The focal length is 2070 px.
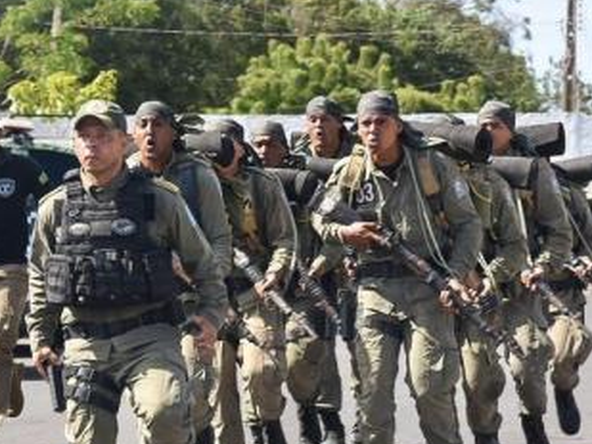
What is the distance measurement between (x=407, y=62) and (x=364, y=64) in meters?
9.08

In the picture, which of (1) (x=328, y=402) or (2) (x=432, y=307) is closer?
(2) (x=432, y=307)

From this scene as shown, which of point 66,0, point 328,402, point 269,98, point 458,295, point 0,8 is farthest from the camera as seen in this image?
point 0,8

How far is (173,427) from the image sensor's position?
25.4 ft

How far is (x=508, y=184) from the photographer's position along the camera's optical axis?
1062 cm

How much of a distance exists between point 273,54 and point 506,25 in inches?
852

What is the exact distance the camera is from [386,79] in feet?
206

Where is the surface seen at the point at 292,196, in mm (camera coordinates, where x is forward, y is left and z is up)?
(11344, 21, 142)

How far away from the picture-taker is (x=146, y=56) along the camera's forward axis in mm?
67813

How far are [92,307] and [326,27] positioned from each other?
68.9 meters

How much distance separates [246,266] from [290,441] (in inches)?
92.0

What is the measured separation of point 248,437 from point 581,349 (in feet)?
7.37

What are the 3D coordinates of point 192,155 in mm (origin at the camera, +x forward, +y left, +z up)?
(9307, 465, 297)

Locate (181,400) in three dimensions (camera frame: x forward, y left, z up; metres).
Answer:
(7.74, 0.43, -0.67)

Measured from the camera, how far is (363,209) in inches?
368

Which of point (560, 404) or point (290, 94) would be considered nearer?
point (560, 404)

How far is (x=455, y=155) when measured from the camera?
1000 cm

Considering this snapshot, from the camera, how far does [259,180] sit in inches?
409

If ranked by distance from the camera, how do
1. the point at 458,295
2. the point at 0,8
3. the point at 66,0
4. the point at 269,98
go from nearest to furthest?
1. the point at 458,295
2. the point at 66,0
3. the point at 269,98
4. the point at 0,8

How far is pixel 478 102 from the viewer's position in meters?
60.0

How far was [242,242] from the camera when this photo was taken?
10466mm

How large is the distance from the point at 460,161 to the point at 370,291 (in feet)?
3.72
